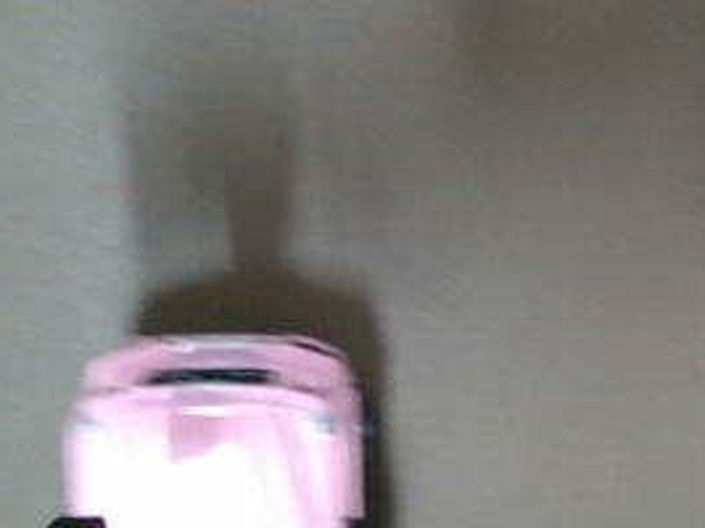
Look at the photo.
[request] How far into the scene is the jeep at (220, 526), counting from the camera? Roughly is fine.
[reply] Approx. 0.19 meters.
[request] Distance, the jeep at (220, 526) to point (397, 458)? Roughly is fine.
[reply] Approx. 0.04 meters.
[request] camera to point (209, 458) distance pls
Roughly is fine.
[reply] Approx. 0.19 meters.
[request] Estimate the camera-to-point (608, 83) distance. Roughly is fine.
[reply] Approx. 0.18 meters.
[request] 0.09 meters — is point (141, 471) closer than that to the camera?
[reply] No.
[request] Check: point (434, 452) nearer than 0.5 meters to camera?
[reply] Yes.
